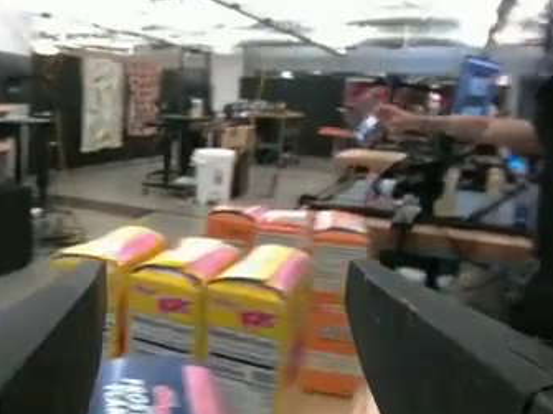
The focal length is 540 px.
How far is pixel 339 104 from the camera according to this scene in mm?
5538

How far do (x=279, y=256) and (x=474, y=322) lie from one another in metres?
0.223

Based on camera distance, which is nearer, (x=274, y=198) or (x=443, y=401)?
(x=443, y=401)

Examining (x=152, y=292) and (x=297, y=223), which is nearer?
(x=152, y=292)

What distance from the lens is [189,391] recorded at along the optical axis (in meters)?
0.162

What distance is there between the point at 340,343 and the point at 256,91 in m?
5.420

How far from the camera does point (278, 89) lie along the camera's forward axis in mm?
5626

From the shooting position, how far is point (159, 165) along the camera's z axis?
6145 mm

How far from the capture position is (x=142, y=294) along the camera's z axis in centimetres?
27.1

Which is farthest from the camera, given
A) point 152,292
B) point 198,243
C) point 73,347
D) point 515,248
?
point 515,248

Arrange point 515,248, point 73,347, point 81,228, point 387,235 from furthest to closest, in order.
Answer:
1. point 81,228
2. point 387,235
3. point 515,248
4. point 73,347

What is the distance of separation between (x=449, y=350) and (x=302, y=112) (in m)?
5.620

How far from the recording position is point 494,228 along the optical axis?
1846mm

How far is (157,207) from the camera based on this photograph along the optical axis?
5305 millimetres

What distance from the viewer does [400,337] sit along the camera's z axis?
90 millimetres

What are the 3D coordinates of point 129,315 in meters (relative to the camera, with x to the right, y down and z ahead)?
(-0.078, 0.057, 0.275)

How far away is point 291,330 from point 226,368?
0.123ft

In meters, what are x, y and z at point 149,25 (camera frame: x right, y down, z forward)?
(-1.355, -1.941, 5.515)

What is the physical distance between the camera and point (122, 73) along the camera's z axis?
563.6cm

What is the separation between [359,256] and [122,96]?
5.661 metres

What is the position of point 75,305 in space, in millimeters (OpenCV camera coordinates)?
(-31, 15, 80)

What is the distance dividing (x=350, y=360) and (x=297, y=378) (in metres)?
0.100

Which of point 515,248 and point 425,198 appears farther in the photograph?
point 425,198
